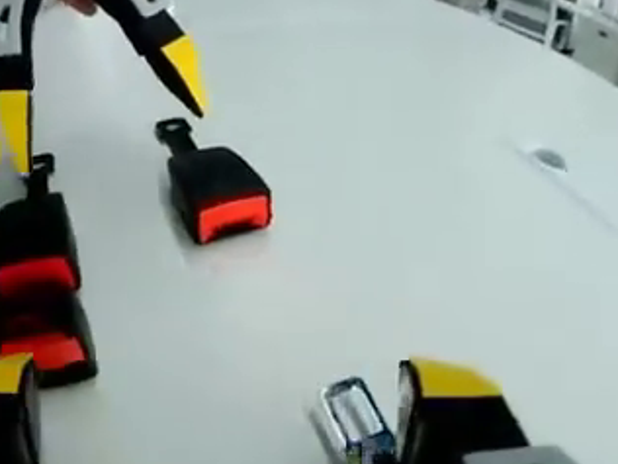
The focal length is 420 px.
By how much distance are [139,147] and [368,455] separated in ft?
0.91

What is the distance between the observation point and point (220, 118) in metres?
0.36

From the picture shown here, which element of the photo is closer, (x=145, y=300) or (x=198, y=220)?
(x=145, y=300)

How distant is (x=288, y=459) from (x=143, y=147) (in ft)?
0.84

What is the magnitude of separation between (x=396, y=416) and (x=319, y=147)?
22.3 cm

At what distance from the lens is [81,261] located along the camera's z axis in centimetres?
21.4

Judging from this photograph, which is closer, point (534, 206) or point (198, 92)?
point (198, 92)

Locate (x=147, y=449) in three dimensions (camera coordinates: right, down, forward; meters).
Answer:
(-0.061, 0.094, 0.148)

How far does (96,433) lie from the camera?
147 mm

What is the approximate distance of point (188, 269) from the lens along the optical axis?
0.737 ft

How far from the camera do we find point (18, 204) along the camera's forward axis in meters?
0.20

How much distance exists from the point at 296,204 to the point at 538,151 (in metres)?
0.29

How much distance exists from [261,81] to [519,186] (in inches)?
11.33

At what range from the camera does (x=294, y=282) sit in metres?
0.23

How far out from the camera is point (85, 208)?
0.810 ft

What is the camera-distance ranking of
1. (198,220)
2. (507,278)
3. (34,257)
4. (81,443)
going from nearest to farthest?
(81,443) < (34,257) < (198,220) < (507,278)

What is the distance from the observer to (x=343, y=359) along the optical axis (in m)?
0.20

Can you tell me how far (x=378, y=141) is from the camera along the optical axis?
35.6 cm

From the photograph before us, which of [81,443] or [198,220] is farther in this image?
[198,220]

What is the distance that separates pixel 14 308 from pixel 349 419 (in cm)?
15.9

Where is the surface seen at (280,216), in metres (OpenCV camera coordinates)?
(-0.018, -0.010, 0.269)

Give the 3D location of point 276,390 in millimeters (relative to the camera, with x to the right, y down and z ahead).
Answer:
(-12, 73, 180)

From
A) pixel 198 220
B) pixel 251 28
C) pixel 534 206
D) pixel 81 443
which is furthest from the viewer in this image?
pixel 251 28
